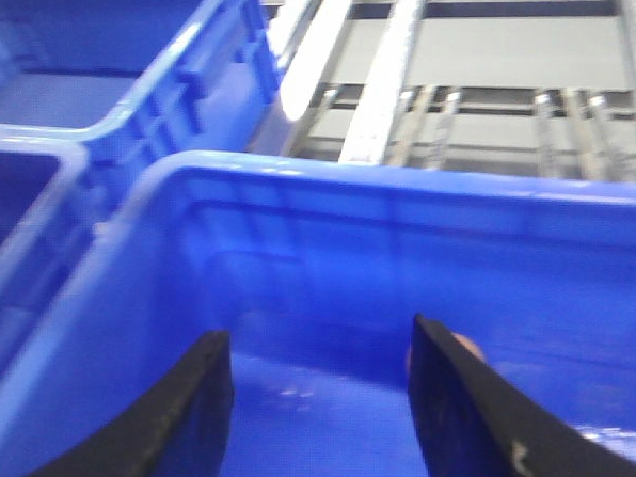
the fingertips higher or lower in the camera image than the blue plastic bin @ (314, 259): Lower.
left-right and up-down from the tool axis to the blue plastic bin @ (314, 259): 0.1 centimetres right, 7.0 centimetres down.
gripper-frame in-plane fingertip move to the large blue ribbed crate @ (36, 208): 15.3 centimetres left, 2.5 centimetres down.
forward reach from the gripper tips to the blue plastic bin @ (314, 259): 20.7 centimetres.
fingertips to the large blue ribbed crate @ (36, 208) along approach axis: 18.0 centimetres.
